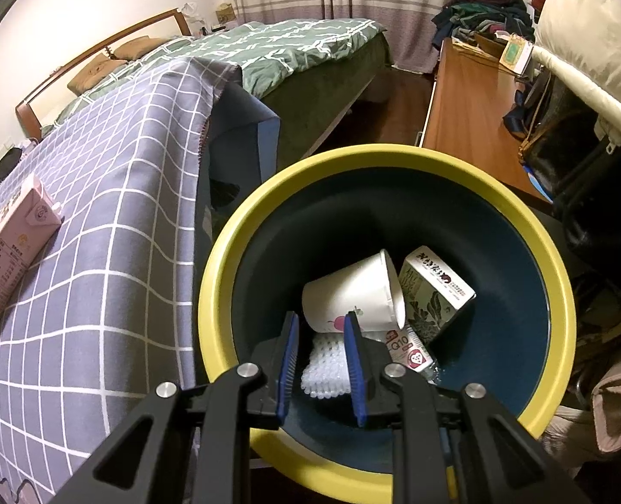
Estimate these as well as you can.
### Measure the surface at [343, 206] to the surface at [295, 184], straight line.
4.9 cm

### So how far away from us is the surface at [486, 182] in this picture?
16.3 cm

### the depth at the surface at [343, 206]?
21.4 cm

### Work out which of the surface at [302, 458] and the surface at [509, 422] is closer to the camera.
The surface at [509, 422]

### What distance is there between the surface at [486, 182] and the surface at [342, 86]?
112.9 cm

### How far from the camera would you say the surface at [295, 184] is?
18.4 cm

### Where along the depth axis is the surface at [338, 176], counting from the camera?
19.7 cm

